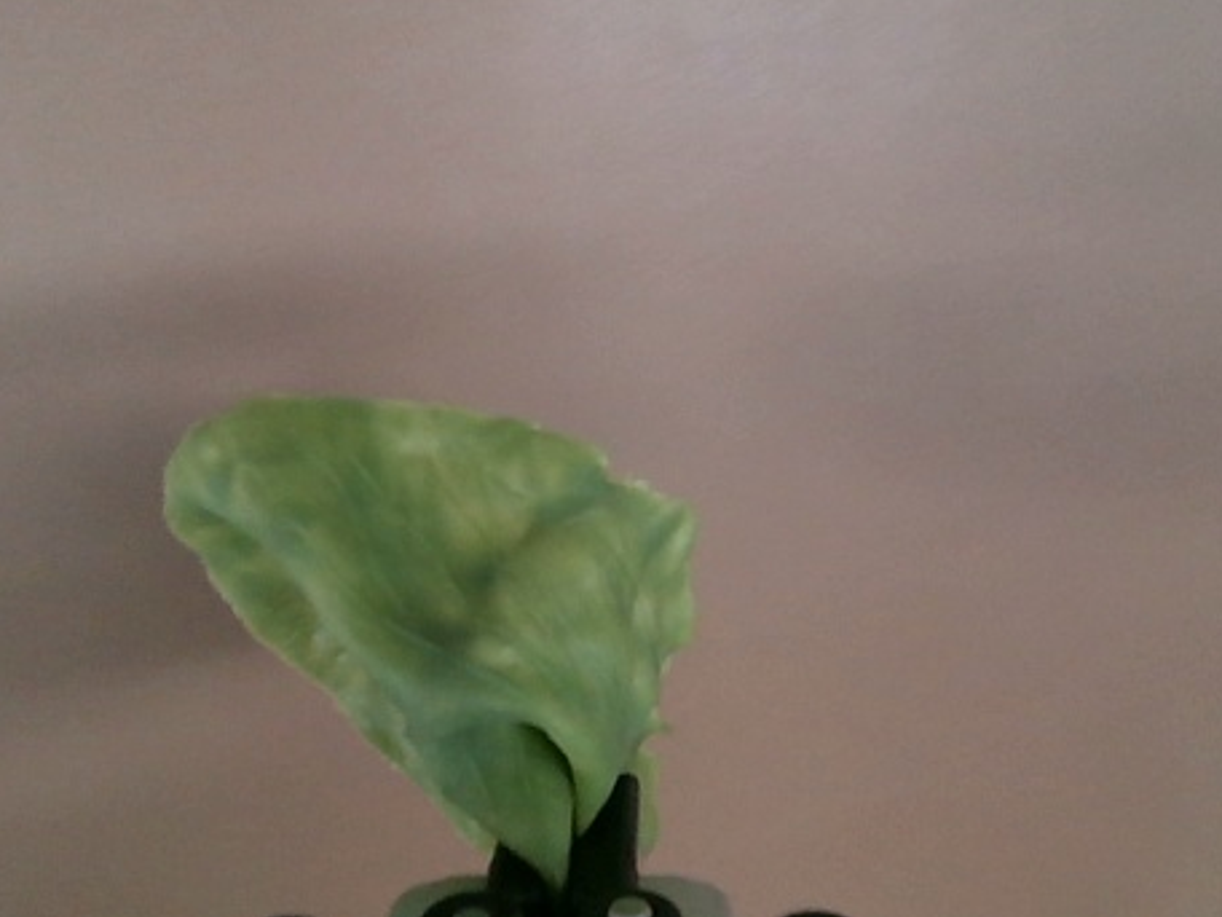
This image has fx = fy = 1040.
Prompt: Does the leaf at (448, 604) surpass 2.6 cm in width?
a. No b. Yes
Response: b. Yes

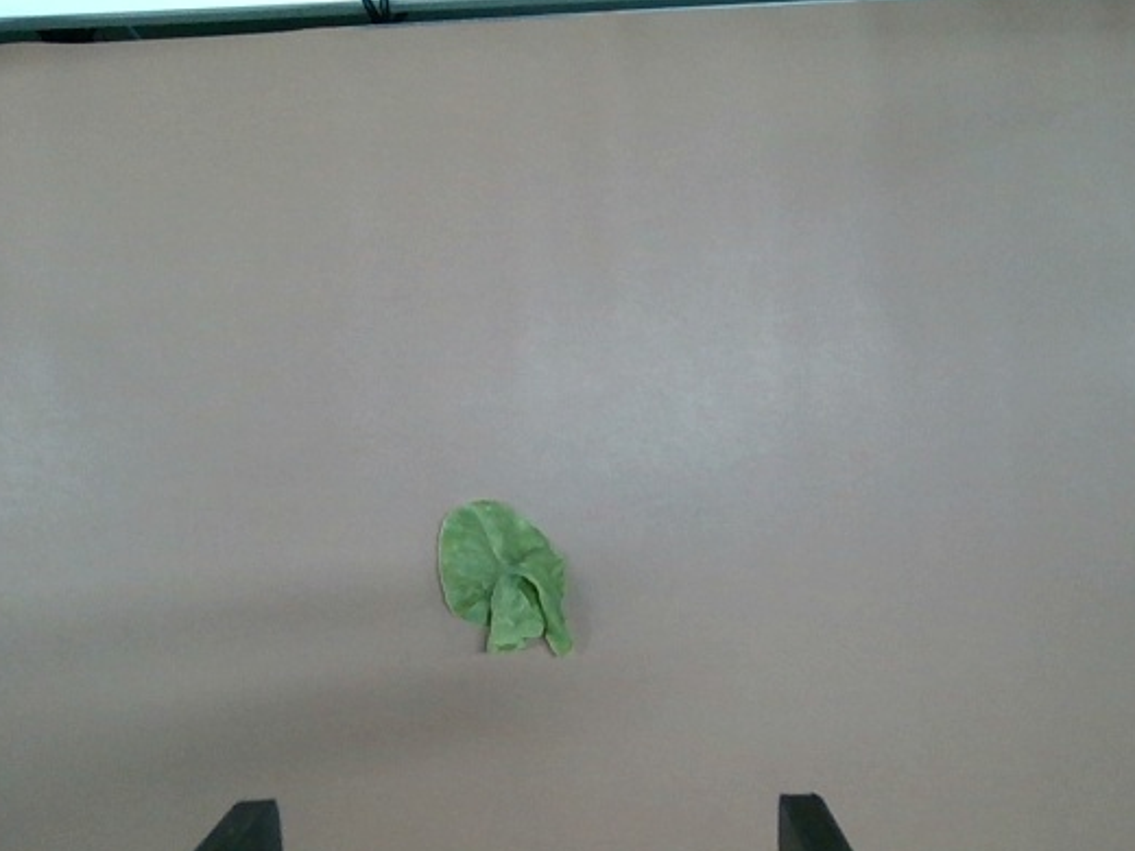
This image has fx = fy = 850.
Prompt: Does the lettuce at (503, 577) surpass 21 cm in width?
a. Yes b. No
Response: b. No

